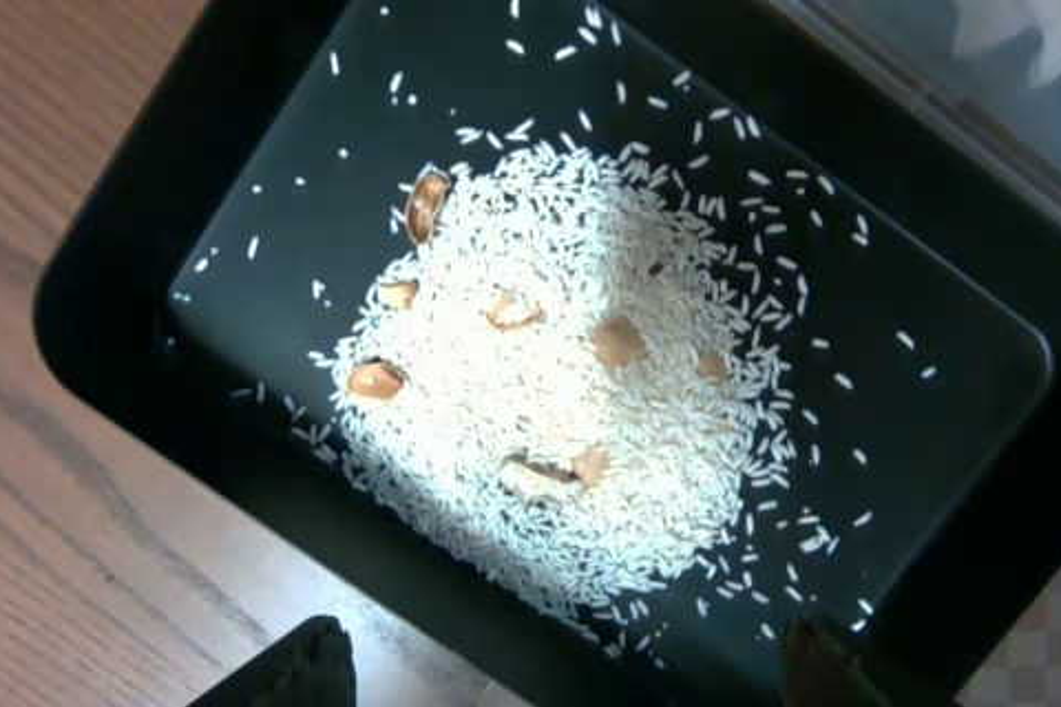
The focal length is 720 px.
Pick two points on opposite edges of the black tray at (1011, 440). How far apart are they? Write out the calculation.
True size ≈ 27.3 cm
Edge pixels: (184, 50), (1023, 609)
Size in the image = √((1023 − 184)² + (609 − 50)²) = 1008 px
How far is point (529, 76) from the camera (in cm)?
22.1
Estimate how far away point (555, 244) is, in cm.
22.6
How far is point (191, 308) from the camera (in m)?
0.230
